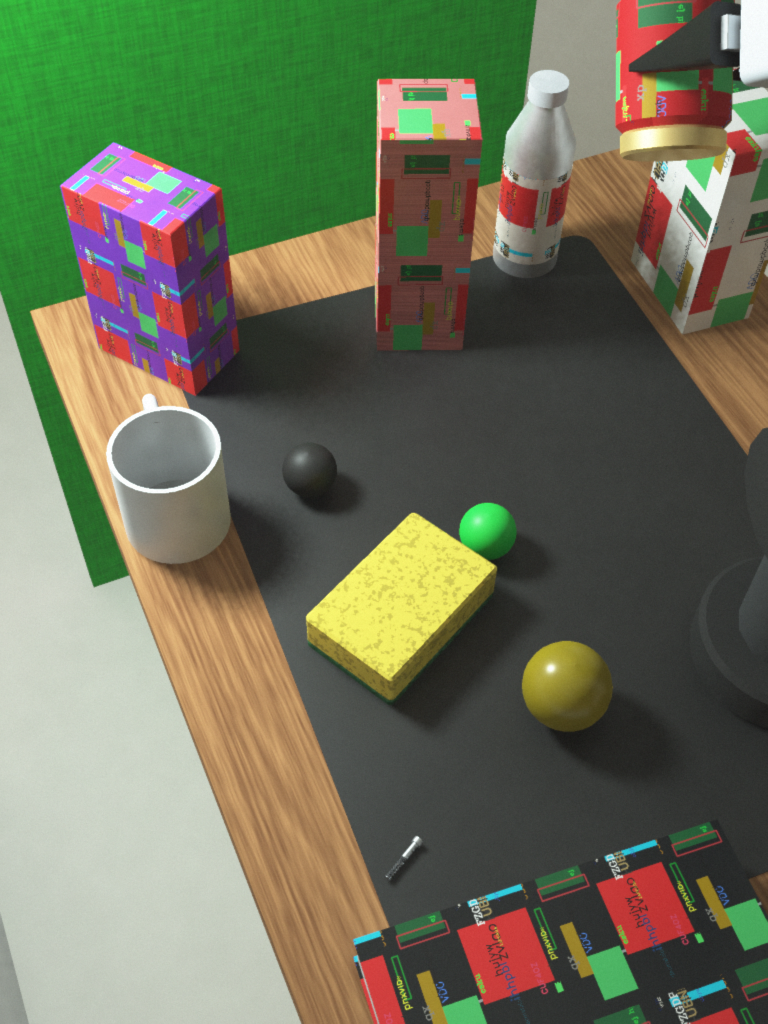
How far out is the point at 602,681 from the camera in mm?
753

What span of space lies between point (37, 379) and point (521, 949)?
947 mm

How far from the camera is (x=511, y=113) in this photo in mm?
1388

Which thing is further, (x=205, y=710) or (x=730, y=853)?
(x=205, y=710)

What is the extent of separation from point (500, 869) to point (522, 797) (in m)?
0.049

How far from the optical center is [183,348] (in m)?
0.915

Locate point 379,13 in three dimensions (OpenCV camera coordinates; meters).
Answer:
(-0.004, -0.497, 1.218)

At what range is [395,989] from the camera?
0.656m

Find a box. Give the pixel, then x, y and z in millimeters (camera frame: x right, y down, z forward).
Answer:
(710, 224), at (246, -216, 919)

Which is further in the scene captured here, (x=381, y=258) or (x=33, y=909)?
(x=33, y=909)

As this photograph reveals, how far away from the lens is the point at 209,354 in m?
0.944

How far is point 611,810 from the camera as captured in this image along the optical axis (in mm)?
754

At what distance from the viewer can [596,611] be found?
841 mm

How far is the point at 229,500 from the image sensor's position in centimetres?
89.3

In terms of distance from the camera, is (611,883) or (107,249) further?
(107,249)

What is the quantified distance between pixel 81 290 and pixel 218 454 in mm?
589

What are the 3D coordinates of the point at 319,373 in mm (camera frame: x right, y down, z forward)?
(-51, -110, 971)

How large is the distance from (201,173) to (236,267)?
0.277 m

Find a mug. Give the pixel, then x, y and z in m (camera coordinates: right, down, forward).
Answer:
(168,463), at (-0.156, -0.035, 0.883)
